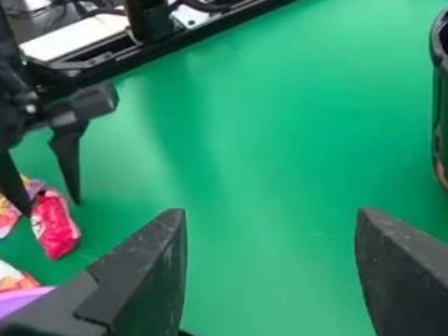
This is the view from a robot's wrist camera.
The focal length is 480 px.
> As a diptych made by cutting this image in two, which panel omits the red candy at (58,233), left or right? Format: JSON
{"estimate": "right"}
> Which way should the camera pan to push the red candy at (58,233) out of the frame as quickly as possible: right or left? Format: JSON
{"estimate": "right"}
